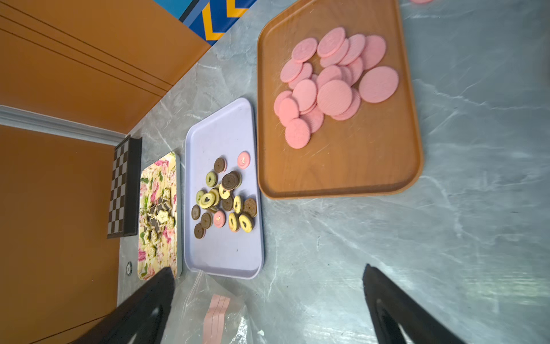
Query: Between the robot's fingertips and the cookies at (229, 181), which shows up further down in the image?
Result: The robot's fingertips
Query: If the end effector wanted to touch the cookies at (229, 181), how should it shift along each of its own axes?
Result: Left by 0.077 metres, down by 0.093 metres, forward by 0.246 metres
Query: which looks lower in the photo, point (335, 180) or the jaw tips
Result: The jaw tips
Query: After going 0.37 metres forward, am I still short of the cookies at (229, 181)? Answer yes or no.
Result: No
